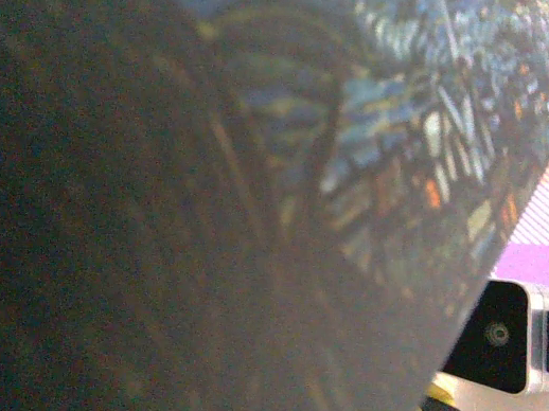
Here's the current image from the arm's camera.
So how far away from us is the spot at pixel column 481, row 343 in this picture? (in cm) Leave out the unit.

17.2

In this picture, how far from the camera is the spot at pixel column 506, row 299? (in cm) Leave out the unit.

16.8

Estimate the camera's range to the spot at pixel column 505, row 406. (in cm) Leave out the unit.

15.8

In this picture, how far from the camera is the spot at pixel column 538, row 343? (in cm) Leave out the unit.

16.0

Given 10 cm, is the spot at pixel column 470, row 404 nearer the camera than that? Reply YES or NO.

NO

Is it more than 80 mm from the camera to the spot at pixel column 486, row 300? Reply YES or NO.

YES

